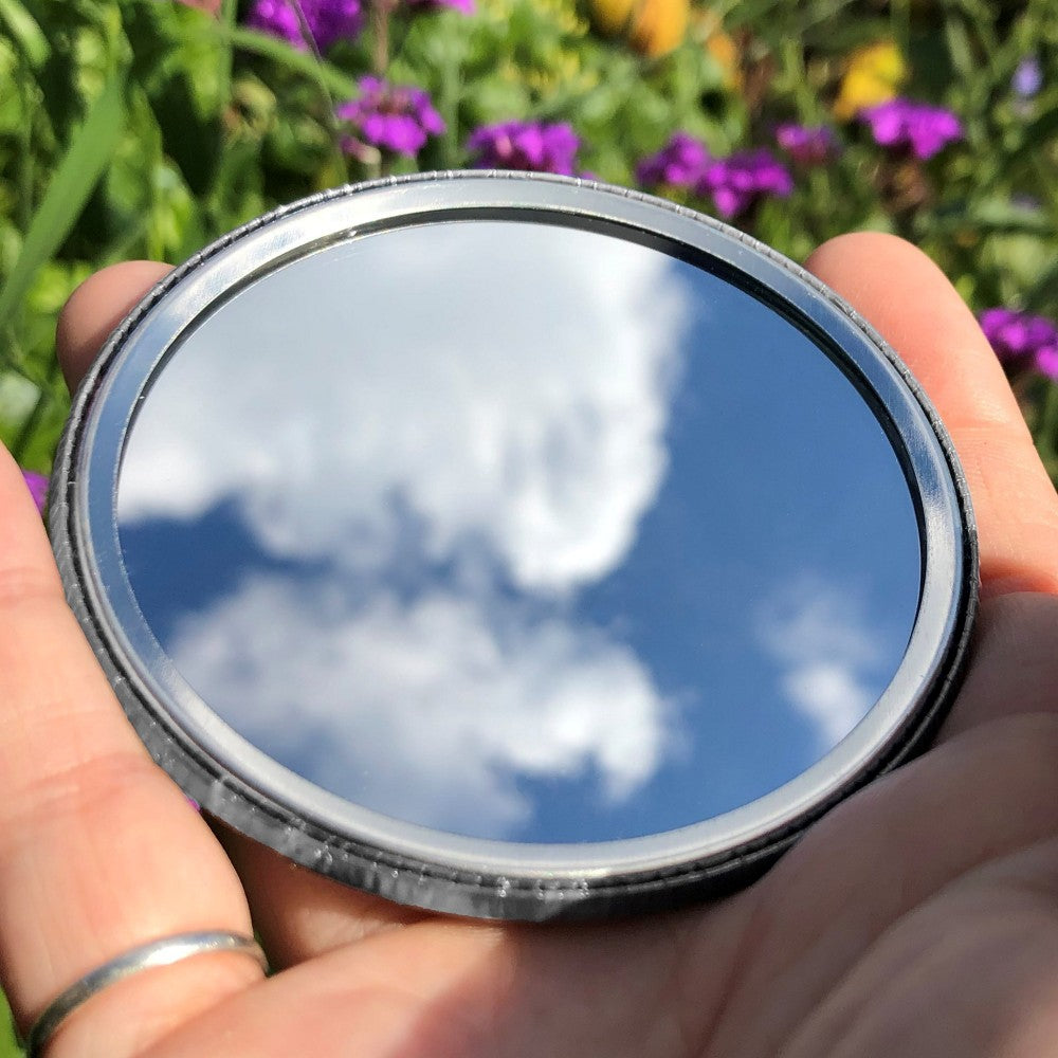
Could you tell me how far apart the reflective glass at x=517, y=531 and the silver metal rim at x=420, y=845 really are in millimeters? Just the number.

29

Say the depth of the silver metal rim. (in millimeters) Just the number.

131

Give the depth of the reflective glass relative to the camera. (in millimeters) Just the number.

146

Calculate the distance from the surface at x=409, y=379 to the surface at x=233, y=728. (in millimeters) Just the number.

36

i need the depth for the surface at x=555, y=527
(in millimeters) Just the number.

146

Say the depth of the surface at x=414, y=527. (in millimeters) Just the number.

145

Camera-to-surface at x=409, y=379 range in millimeters? Just the number.

152

Is the surface at x=233, y=728 at less than 300 mm from the camera? Return a boolean.

True

